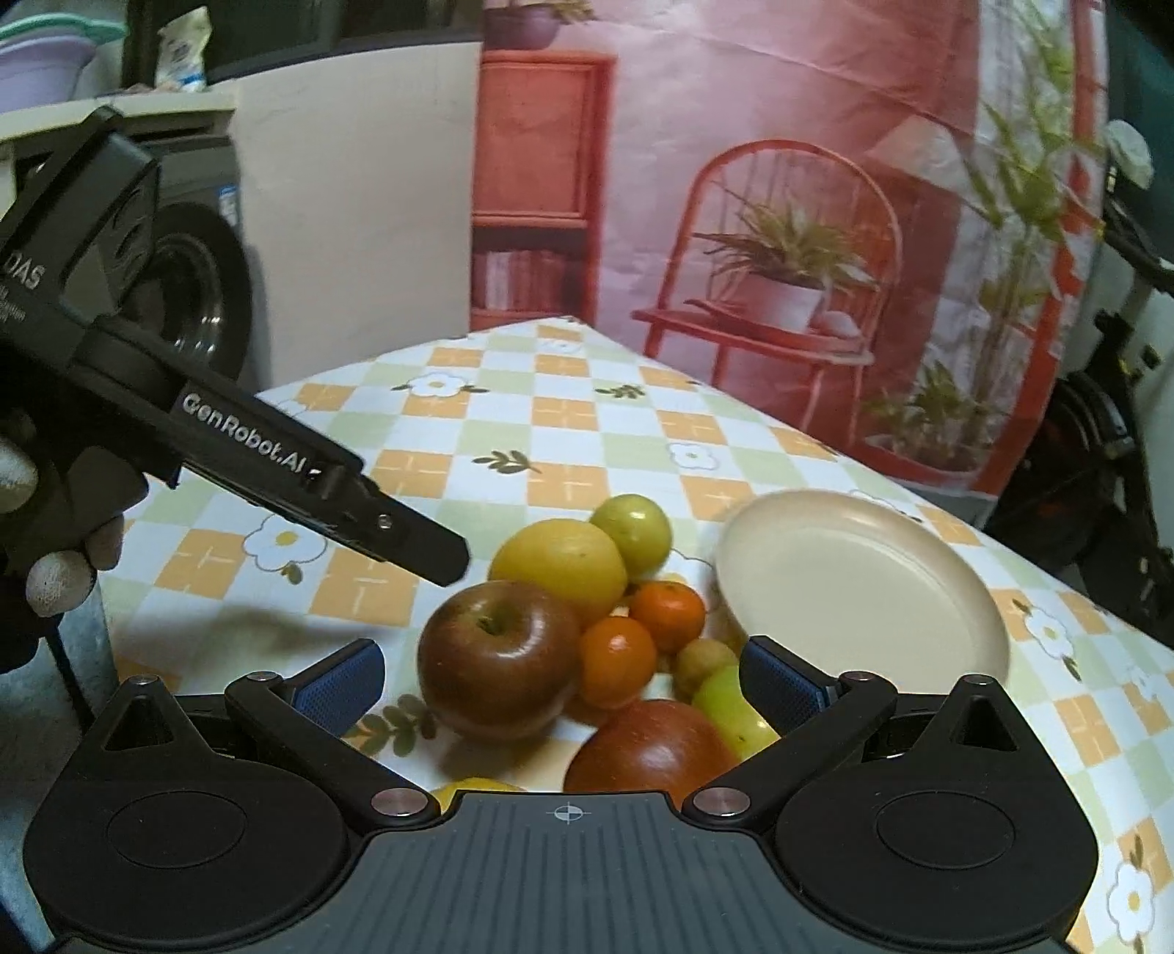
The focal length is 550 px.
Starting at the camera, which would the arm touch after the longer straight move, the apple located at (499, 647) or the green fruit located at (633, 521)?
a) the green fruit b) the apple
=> a)
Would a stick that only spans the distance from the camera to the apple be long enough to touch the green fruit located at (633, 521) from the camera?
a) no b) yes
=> a)
